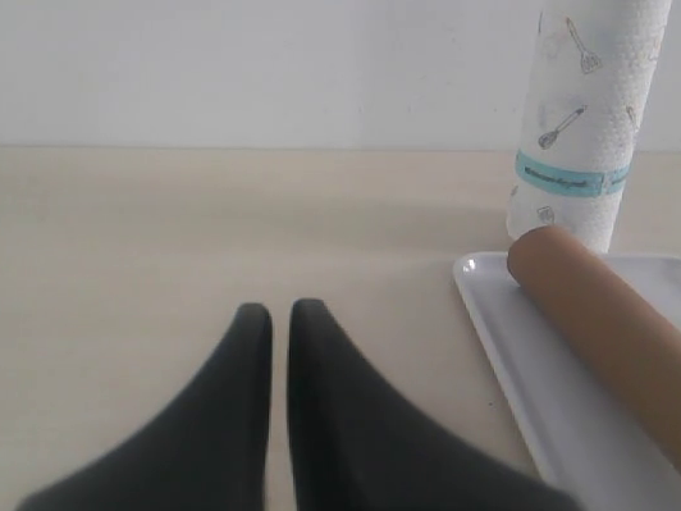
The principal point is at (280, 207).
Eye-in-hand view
1. the fingertips are the origin. camera axes are x right, y down, z forward. where is the cardboard tube, in centimeters?
[19.6, 4.8, 23.6]
